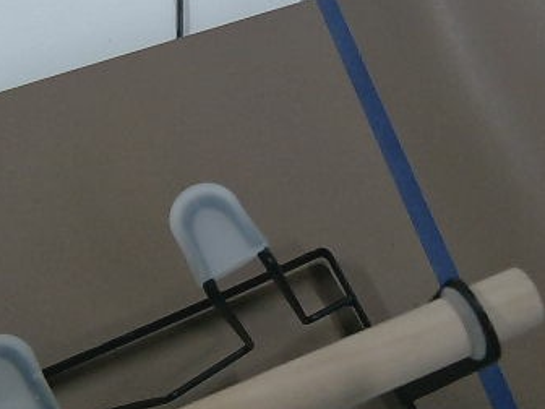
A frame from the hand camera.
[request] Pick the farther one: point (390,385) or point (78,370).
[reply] Point (78,370).
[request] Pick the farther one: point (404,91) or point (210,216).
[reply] Point (404,91).
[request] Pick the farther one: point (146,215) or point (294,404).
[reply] Point (146,215).
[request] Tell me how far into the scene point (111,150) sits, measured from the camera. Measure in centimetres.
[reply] 38.0 centimeters.
